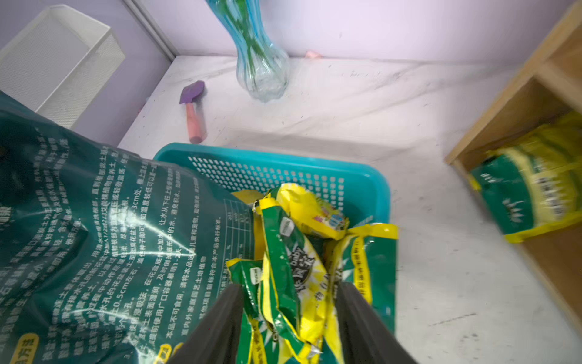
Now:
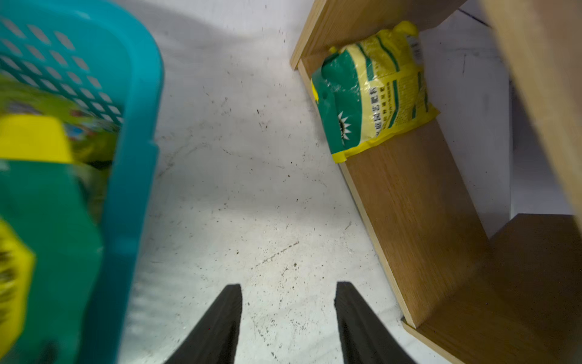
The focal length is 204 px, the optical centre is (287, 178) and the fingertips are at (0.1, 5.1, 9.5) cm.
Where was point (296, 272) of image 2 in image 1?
[477, 343]
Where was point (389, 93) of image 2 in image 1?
[566, 181]
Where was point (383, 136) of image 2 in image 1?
[569, 219]
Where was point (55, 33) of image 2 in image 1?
[339, 178]
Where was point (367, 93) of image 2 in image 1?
[536, 183]
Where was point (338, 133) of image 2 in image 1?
[506, 217]
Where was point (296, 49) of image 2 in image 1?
[452, 152]
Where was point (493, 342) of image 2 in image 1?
out of view
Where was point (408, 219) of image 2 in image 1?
out of view
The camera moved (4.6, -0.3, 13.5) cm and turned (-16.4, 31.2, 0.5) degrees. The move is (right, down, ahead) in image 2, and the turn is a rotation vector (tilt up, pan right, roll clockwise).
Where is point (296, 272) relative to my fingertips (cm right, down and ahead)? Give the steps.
Match in image 1: (477, 343)
Lens distortion: small, but non-square pixels can throw off triangulation
Estimated depth ≈ 21.5 cm
Right of the camera ≈ 0.9 cm
Down from the camera ≈ 9.2 cm
From the fingertips = (right, down, depth) - fingertips = (0.9, 9.2, 21.5) - (0.1, 5.1, 9.5) = (0.8, 4.1, 12.0) cm
Is that point where the fingertips would close? no
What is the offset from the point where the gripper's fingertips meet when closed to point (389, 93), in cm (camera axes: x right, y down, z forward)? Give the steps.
Match in image 1: (566, 181)
Lens distortion: small, but non-square pixels can throw off triangulation
Estimated depth ≈ 20.5 cm
Right of the camera ≈ 10.2 cm
Down from the camera ≈ -8.0 cm
From the fingertips = (right, down, depth) - fingertips = (10.2, -8.0, 20.5) - (0.1, 5.1, 9.5) = (10.1, -13.1, 11.0) cm
Is that point where the fingertips would close? no
